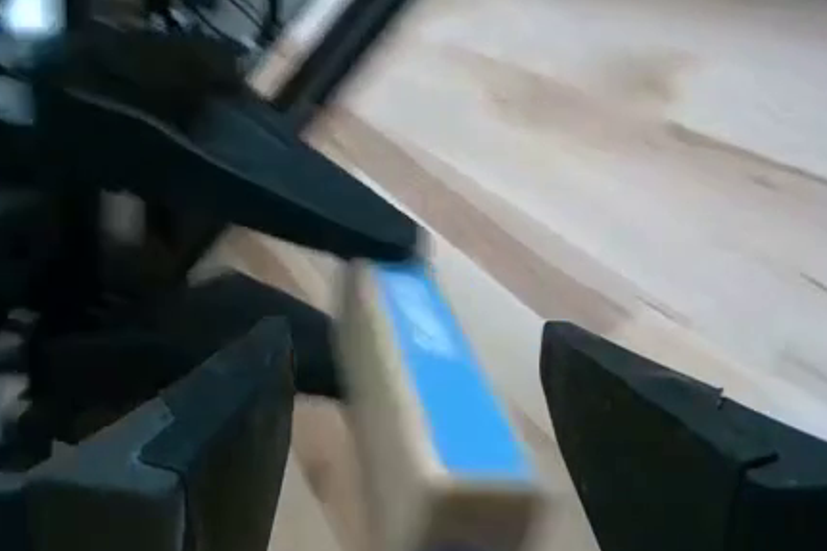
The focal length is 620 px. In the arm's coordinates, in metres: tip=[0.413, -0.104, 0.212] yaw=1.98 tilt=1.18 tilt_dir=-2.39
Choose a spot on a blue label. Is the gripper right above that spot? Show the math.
Blue label: at (436, 392)
Spot straight below the gripper: (422, 343)
Offset right in the image ≈ 0.011 m
Offset up in the image ≈ -0.018 m
Image right, in the arm's axes = (cos(yaw), sin(yaw)) = (cos(1.98), sin(1.98)) = (-0.398, 0.917)
Image up, in the arm's axes = (-sin(yaw), cos(yaw)) = (-0.917, -0.398)
Move = offset right × image right + offset up × image up = 0.011 × (-0.398, 0.917) + (-0.018) × (-0.917, -0.398) = (0.012, 0.017) m
Target = tip + move = (0.413, -0.104) + (0.012, 0.017) = (0.425, -0.087) m
Length of the move = √(0.012² + 0.017²) = 0.021 m
Lined up (within 0.02 m)? 0.021 ≥ 0.02, so no
